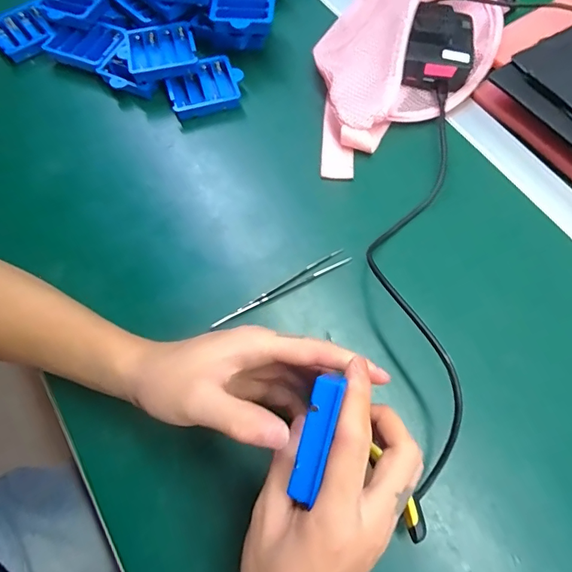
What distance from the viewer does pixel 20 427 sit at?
577mm

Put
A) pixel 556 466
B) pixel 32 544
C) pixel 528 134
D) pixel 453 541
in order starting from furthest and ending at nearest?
pixel 528 134 → pixel 32 544 → pixel 556 466 → pixel 453 541

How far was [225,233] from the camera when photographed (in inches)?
15.81

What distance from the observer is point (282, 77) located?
470 millimetres

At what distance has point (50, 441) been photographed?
0.590m

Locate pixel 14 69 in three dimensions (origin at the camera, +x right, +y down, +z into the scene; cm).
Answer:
(-30.0, -23.9, 48.2)

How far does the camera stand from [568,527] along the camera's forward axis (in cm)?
31.7

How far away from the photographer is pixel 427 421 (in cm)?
34.1

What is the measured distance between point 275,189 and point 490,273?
0.210 m

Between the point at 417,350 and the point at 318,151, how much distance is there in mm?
212

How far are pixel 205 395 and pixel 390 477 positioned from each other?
0.353ft

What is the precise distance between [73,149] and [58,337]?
24.8 cm

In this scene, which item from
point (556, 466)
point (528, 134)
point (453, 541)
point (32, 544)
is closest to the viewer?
point (453, 541)

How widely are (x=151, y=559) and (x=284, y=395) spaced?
0.143 metres

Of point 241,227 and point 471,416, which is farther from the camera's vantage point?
point 241,227

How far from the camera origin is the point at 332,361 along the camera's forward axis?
252mm

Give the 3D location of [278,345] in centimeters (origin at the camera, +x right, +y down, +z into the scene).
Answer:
(-0.4, 3.5, 26.0)

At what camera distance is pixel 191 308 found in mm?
359

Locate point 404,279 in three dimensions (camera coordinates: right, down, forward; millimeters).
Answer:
(105, -6, 389)

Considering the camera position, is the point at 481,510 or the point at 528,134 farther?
the point at 528,134

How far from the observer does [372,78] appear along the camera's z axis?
431mm

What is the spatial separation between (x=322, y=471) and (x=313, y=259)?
0.199 metres
